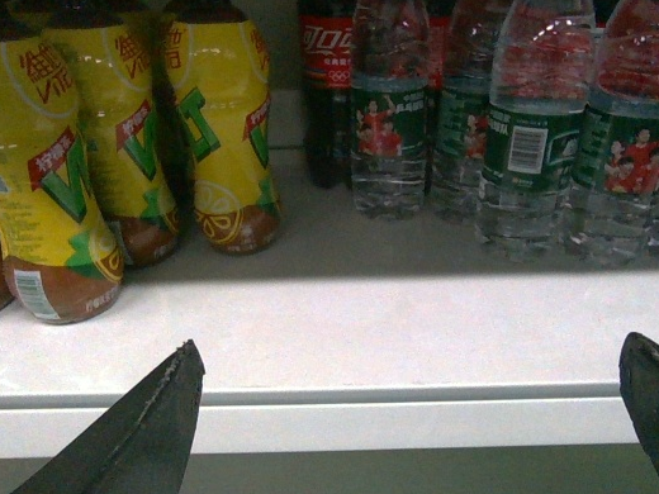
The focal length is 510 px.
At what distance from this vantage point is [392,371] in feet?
0.951

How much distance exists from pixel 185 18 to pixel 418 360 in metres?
0.257

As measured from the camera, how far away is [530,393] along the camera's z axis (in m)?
0.277

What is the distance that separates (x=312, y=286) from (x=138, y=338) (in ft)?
0.388

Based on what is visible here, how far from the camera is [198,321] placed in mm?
337

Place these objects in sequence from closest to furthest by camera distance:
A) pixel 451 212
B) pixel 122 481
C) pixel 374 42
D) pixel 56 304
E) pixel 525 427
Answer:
pixel 122 481 < pixel 525 427 < pixel 56 304 < pixel 374 42 < pixel 451 212

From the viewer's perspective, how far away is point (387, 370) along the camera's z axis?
0.291m

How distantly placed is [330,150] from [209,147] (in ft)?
0.493

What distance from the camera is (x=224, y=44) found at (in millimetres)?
326

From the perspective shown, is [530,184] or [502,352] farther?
[530,184]

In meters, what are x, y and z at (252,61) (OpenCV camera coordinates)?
(-0.050, -0.122, 0.339)

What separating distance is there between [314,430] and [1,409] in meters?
0.170

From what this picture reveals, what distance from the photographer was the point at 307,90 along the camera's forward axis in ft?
1.536

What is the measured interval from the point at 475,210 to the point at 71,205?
297 mm

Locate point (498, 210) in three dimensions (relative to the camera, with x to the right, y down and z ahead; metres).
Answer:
(0.125, -0.027, 0.369)

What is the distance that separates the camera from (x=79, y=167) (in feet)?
1.009

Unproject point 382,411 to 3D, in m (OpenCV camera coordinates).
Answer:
(0.029, 0.090, 0.276)

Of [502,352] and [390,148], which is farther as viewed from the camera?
[390,148]

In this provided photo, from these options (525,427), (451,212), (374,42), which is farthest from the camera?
(451,212)

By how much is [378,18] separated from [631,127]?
0.630 feet

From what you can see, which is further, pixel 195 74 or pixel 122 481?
pixel 195 74

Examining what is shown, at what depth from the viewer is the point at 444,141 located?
0.415 m

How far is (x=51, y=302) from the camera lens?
0.320m
